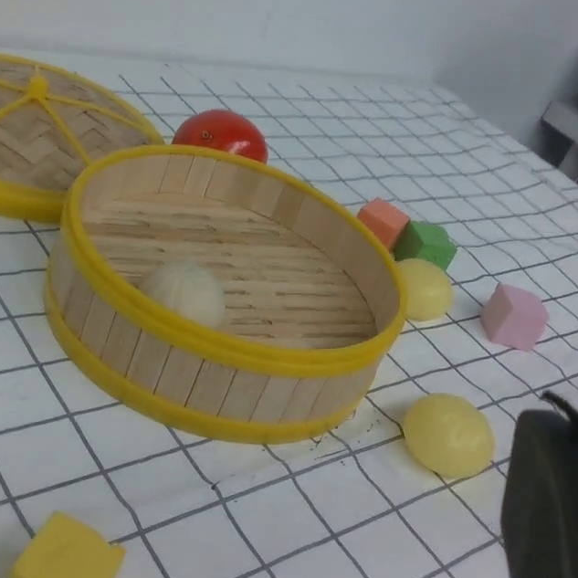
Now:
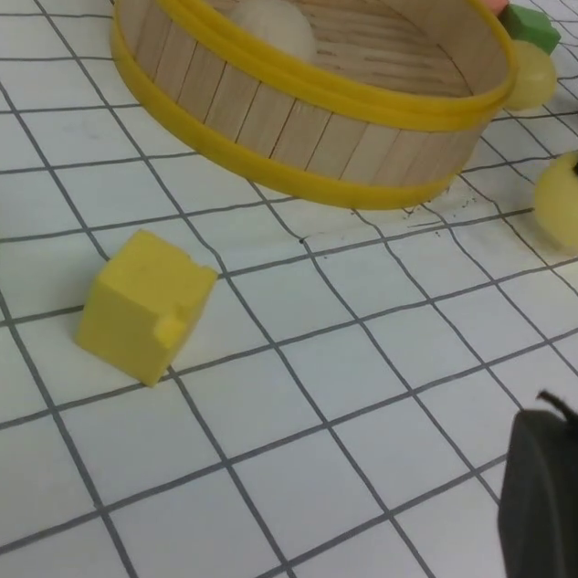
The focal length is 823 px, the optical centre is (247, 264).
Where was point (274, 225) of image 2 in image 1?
[188, 471]
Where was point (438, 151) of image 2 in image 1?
[335, 392]
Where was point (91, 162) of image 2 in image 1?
[20, 425]
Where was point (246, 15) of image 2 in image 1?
[162, 281]
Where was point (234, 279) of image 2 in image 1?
[148, 536]
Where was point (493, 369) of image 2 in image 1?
out of view
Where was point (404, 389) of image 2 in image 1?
out of view
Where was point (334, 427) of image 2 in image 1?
out of view
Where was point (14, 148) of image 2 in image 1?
out of view
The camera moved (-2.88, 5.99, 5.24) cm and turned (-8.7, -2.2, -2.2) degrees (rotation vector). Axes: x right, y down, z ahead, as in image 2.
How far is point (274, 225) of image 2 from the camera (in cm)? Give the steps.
Same point in image 1: (188, 471)
Lens distortion: small
With the camera's turn undone = (188, 471) rotated by (8.7, 2.2, 2.2) degrees = (216, 340)
Disparity in y = 340 - 225 = 115 px
Pixels from centre = 340 - 264 = 76 px
Depth = (focal length * move down - pixels from centre * move ahead) / disparity = (823 * 5.99 - 76 * 5.24) / 115 = (4929.77 - 398.24) / 115 = 4531.53 / 115 = 39.4 cm
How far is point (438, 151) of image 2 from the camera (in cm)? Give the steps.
Same point in image 1: (335, 392)
Lens distortion: small
With the camera's turn undone = (335, 392) rotated by (8.7, 2.2, 2.2) degrees = (363, 270)
Disparity in y = 270 - 151 = 119 px
Pixels from centre = 270 - 264 = 6 px
Depth = (focal length * move down - pixels from centre * move ahead) / disparity = (823 * 5.99 - 6 * 5.24) / 119 = (4929.77 - 31.44) / 119 = 4898.33 / 119 = 41.2 cm
